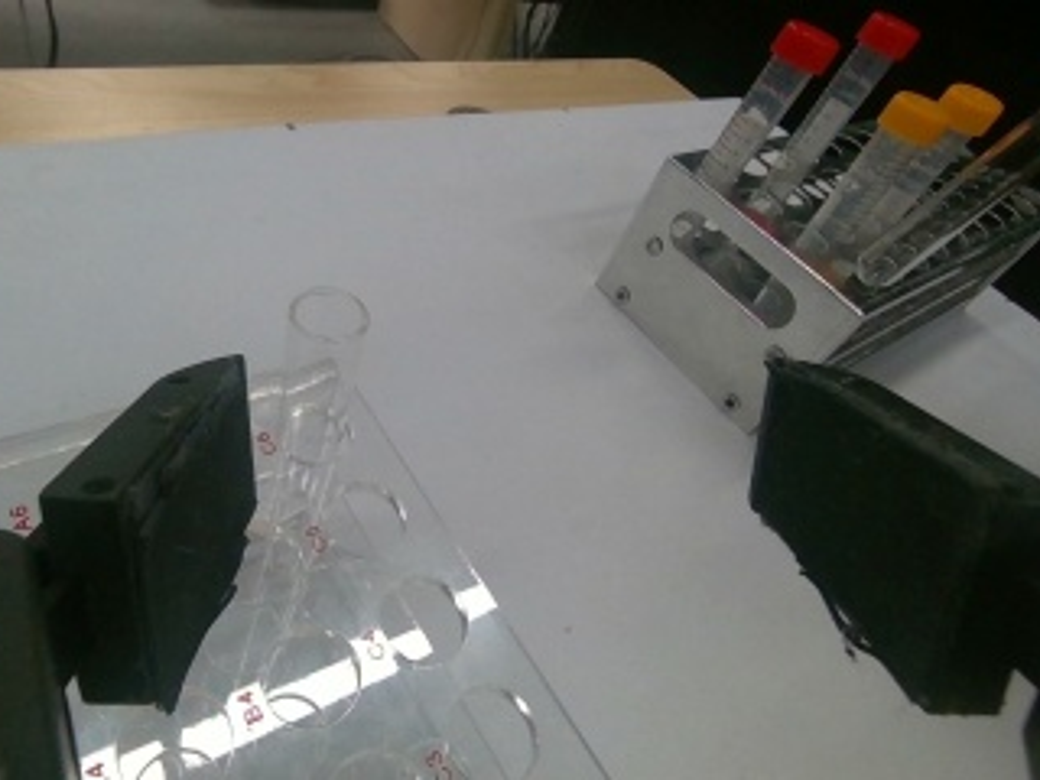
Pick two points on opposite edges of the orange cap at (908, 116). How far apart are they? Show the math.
Physical size ≈ 2.0 cm
Opposite edges: (888, 106), (941, 132)
Size in pixels = sqrt((941 - 888)^2 + (132 - 106)^2) = 59 px
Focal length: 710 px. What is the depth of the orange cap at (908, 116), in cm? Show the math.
Depth = focal length * physical size / size in pixels = 710 * 2.0 / 59 = 24.1 cm
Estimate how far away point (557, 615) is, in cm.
22.3
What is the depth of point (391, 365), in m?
0.28
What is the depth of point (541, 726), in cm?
13.1
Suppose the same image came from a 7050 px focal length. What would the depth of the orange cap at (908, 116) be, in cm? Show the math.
Depth = focal length * physical size / size in pixels = 7050 * 2.0 / 59 = 239.0 cm
